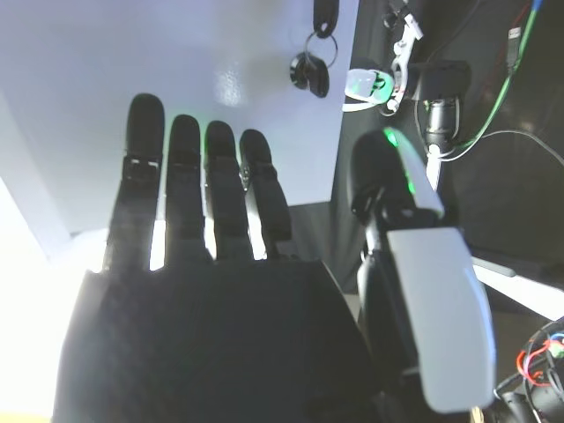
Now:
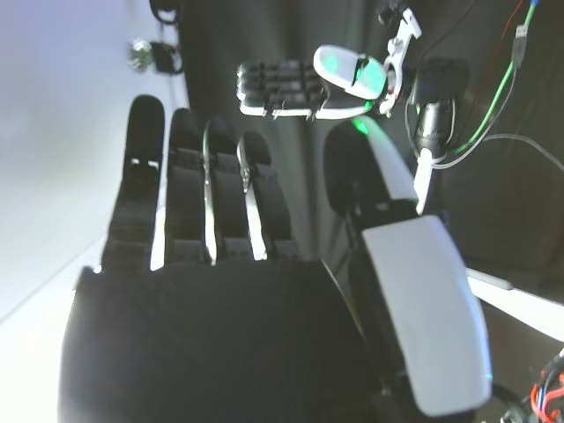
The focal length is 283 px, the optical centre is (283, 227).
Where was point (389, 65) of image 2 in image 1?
[397, 66]
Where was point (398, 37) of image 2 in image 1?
[403, 40]
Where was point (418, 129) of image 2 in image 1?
[426, 126]
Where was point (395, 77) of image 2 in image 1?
[401, 77]
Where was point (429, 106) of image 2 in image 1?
[435, 104]
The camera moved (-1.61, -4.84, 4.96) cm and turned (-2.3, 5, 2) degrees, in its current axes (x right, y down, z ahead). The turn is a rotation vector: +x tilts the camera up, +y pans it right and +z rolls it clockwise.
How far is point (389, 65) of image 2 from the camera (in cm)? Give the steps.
Same point in image 1: (397, 66)
Lens distortion: small
Corrected for the turn = (397, 66) rotated by (2.3, -5, -2) degrees = (366, 52)
Shift in x = 366 − 389 = -23 px
Pixels from centre = 366 − 283 = 83 px
Depth = (focal length × move right − pixels from centre × move ahead) ÷ shift = (283 × (-1.61) − 83 × 4.96) ÷ (-23) = (-455.63 − 411.68) ÷ (-23) = -867.31 ÷ (-23) = 37.7 cm
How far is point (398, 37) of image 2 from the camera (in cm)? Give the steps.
Same point in image 1: (403, 40)
Lens distortion: too large to triangulate
Depth by eye ≈ 34.4 cm
